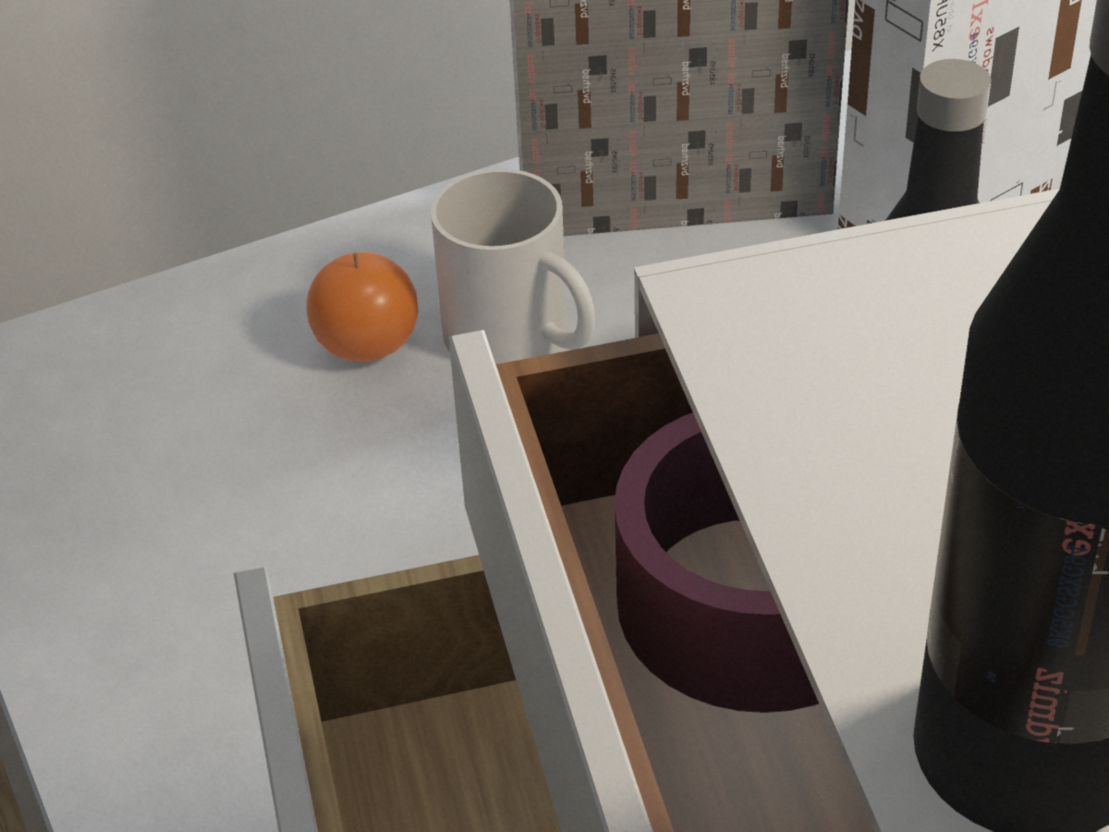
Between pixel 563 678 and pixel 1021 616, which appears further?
pixel 563 678

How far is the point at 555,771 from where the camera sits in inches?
23.90

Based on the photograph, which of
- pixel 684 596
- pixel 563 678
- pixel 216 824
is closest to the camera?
pixel 563 678

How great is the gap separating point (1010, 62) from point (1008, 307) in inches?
31.19

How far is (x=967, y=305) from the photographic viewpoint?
66.0cm

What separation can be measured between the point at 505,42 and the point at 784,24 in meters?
0.441

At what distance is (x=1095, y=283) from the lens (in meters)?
0.404

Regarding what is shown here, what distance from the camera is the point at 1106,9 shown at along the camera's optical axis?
37.4cm

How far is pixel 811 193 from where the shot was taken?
1276 mm

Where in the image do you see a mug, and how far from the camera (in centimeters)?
(506, 275), 114.2 centimeters

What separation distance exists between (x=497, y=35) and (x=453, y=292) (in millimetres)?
474

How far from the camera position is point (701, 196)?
127.0 centimetres

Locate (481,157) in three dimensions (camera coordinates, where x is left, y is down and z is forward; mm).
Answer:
(60, -210, 1650)

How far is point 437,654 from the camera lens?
0.760 m

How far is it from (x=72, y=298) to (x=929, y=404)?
41.30 inches

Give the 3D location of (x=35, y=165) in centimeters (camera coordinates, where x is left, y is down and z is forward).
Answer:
(37.5, -18.1, 146.6)

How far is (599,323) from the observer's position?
122.1cm

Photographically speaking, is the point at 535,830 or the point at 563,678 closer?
the point at 563,678
